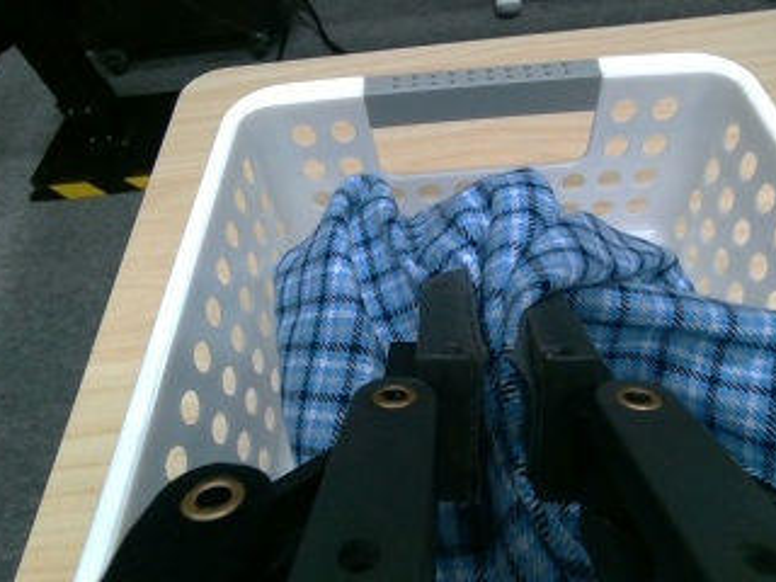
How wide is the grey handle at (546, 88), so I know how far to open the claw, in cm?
1.6 centimetres
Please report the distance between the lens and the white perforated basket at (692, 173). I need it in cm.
19.5 centimetres
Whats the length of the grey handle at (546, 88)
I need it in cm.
7.9 centimetres
